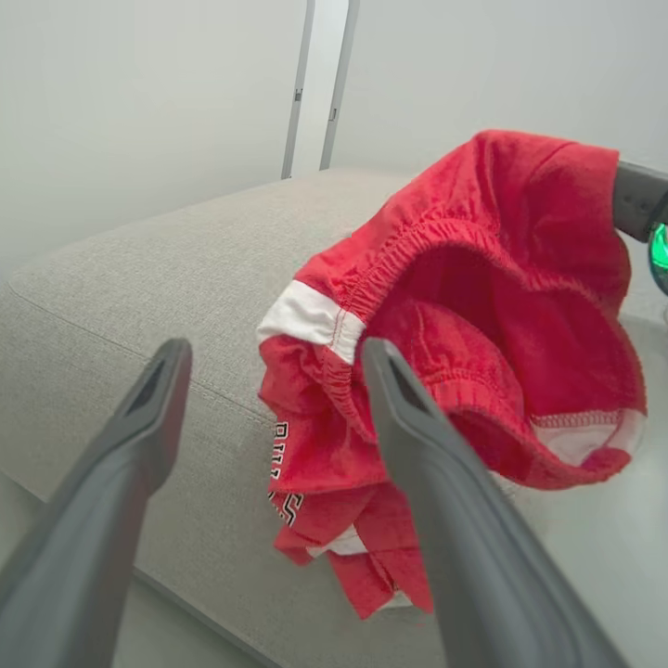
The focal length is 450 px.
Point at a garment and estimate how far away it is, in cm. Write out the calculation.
Position in the image: (480, 275)
Endpoints: (260, 393), (633, 350)
Size in pixels = √((633 − 260)² + (393 − 350)²) = 375 px
Real size ≈ 16.4 cm
Distance = focal length × real size / size in pixels = 450 × 16.4 / 375 = 19.7 cm
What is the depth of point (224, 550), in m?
0.351
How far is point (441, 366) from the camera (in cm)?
18.3
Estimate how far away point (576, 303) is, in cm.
18.5
